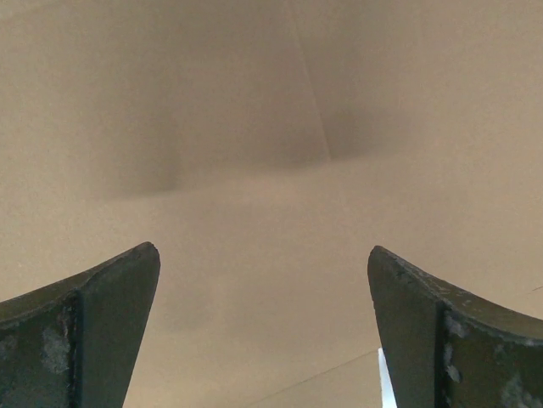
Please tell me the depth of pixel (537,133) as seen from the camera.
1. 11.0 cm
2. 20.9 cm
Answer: 2. 20.9 cm
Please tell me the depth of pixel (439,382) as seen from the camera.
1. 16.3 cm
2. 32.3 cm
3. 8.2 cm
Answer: 3. 8.2 cm
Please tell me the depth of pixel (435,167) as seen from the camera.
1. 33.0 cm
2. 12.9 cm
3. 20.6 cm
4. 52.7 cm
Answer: 3. 20.6 cm
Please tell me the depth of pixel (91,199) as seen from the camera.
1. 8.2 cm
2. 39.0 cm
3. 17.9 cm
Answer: 3. 17.9 cm
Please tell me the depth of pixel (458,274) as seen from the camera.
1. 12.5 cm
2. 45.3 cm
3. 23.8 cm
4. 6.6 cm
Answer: 3. 23.8 cm
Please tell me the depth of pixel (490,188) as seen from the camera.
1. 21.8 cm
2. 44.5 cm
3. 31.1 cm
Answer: 1. 21.8 cm
